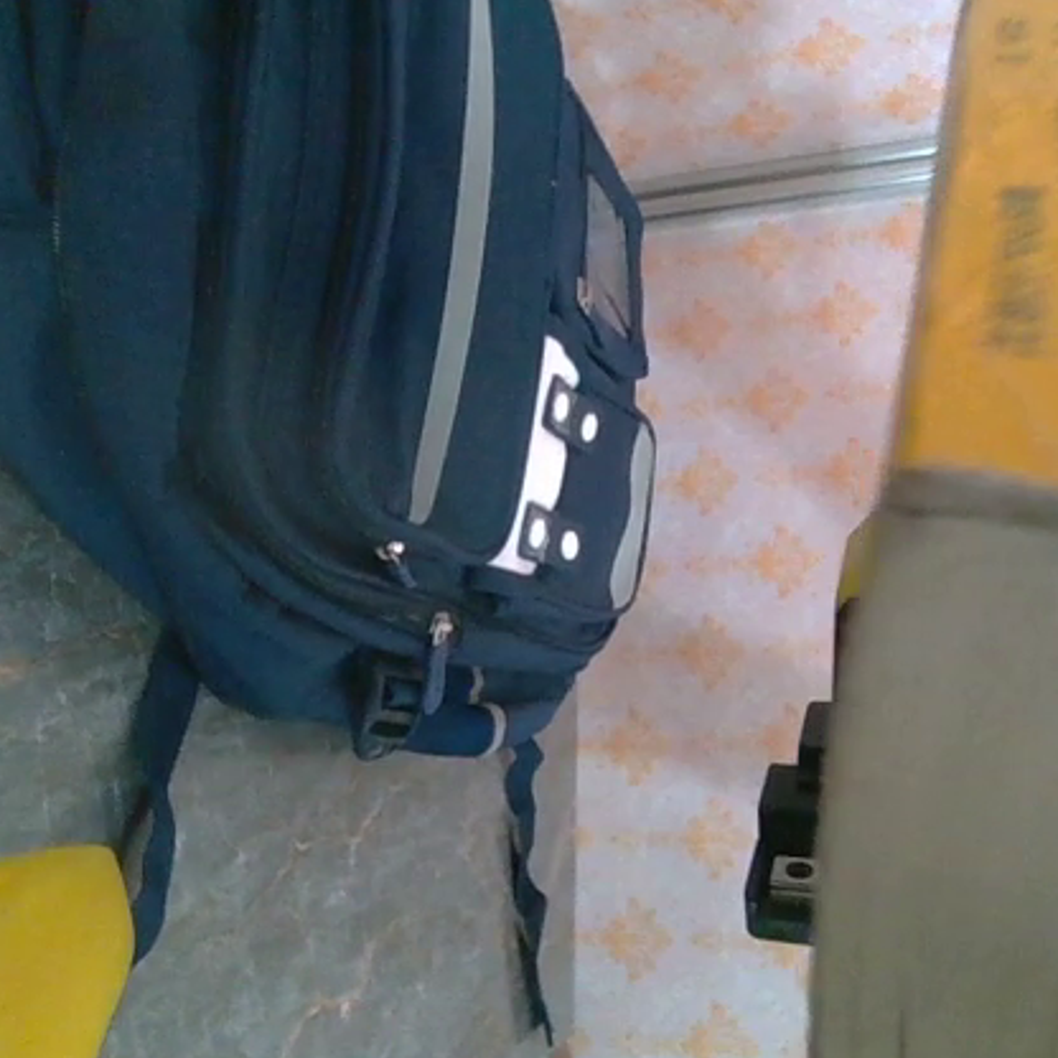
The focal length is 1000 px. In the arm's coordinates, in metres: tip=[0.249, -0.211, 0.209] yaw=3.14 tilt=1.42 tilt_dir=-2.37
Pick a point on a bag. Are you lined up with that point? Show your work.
Bag: pixel (283, 275)
Spot straight below the gripper: left of the image
Offset right in the image ≈ 0.113 m
Offset up in the image ≈ 0.147 m
Image right, in the arm's axes = (cos(yaw), sin(yaw)) = (cos(3.14), sin(3.14)) = (-1.000, 0.002)
Image up, in the arm's axes = (-sin(yaw), cos(yaw)) = (-0.002, -1.000)
Move = offset right · image right + offset up · image up = 0.113 · (-1.000, 0.002) + 0.147 · (-0.002, -1.000) = (-0.113, -0.147) m
Target = tip + move = (0.249, -0.211) + (-0.113, -0.147) = (0.136, -0.358) m
Length of the move = √((-0.113)² + (-0.147)²) = 0.185 m
Lined up (within 0.02 m)? 0.185 ≥ 0.02, so no
